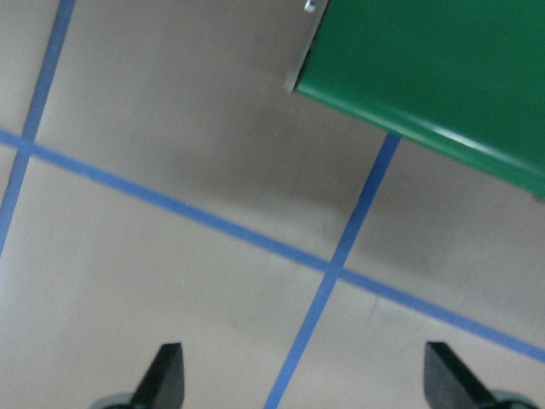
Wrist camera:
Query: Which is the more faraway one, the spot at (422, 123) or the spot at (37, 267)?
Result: the spot at (37, 267)
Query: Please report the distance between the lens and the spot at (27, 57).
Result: 272 mm
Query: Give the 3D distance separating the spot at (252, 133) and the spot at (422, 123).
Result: 118 mm
